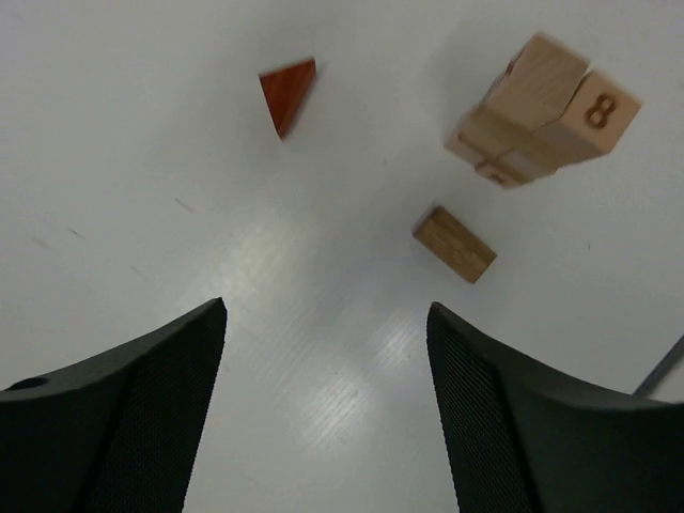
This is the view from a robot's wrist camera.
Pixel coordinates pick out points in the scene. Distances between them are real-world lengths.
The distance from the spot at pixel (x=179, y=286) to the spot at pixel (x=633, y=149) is 37.7 centimeters.
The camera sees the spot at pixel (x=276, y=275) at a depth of 32.8 centimeters.
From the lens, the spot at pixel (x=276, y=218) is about 32.5 centimeters away.
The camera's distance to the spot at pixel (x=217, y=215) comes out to 32.4 centimeters.
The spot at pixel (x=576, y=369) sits 33.9 centimeters from the camera.
